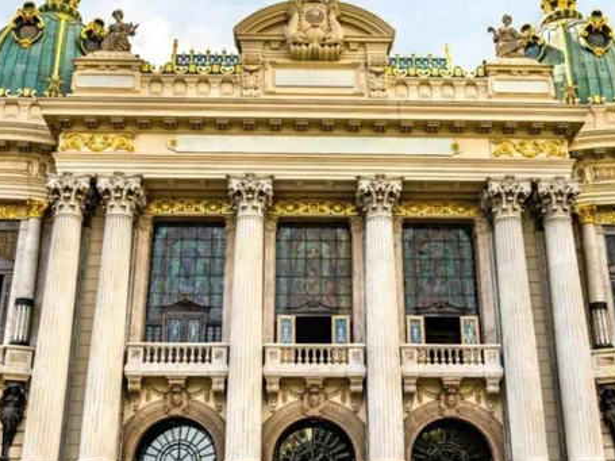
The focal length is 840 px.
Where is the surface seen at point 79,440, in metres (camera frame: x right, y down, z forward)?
(-6.76, 6.20, 24.98)

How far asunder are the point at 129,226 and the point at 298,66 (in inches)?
313

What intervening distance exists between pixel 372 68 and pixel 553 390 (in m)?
12.1

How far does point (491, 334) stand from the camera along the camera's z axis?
86.7ft

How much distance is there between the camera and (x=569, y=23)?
3379 centimetres

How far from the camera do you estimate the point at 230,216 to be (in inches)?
1091

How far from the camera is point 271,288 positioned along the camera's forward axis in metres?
26.9

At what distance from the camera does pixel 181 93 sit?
2817 centimetres

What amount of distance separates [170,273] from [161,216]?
76.1 inches

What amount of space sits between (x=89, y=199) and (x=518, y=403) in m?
14.7

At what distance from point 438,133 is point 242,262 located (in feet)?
25.5

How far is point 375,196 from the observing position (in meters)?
26.6

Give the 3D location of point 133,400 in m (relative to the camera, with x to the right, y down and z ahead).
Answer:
(-5.28, 5.16, 25.52)

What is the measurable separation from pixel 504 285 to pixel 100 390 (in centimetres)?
1256

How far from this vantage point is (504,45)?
1178 inches

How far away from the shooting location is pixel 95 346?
24899mm

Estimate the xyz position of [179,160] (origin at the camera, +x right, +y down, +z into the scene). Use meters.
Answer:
(-4.12, -2.26, 26.97)

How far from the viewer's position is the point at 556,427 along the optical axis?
998 inches
